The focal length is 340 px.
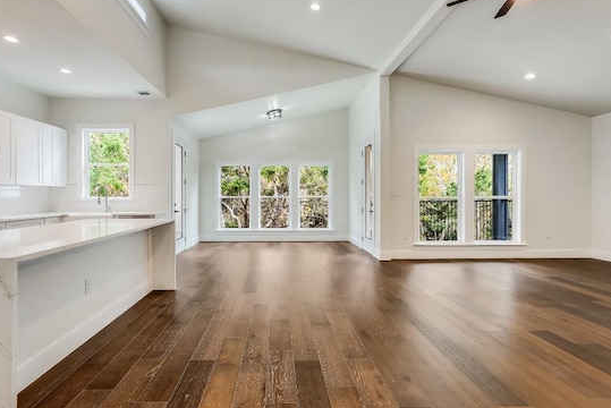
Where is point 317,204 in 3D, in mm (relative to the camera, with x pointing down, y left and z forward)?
(9, -294, 8667)

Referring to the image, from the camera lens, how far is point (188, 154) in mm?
7239

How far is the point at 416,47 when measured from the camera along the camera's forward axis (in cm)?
486

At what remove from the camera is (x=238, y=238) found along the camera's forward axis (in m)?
8.37

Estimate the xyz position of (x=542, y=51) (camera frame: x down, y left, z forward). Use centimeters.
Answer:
(-202, -312, 465)

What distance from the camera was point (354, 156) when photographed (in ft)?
26.4

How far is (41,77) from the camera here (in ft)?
14.9

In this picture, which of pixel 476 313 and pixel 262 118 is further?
pixel 262 118

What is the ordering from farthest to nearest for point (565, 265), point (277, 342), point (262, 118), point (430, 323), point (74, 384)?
point (262, 118), point (565, 265), point (430, 323), point (277, 342), point (74, 384)

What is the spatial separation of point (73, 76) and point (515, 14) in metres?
5.70

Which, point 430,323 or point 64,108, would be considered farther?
point 64,108

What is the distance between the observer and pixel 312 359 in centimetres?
229

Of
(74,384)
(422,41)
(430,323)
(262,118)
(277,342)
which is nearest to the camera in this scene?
(74,384)

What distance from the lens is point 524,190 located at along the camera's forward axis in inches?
250

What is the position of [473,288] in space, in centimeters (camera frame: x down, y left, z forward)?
(101, -199, 421)

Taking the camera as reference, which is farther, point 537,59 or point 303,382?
point 537,59

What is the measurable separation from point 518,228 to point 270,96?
5.09 metres

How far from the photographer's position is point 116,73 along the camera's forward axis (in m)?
4.42

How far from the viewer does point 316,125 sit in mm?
8525

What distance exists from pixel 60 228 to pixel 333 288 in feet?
9.42

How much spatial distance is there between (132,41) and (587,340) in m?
5.67

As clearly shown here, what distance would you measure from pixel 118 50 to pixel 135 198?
255 cm

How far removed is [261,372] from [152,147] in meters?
4.72
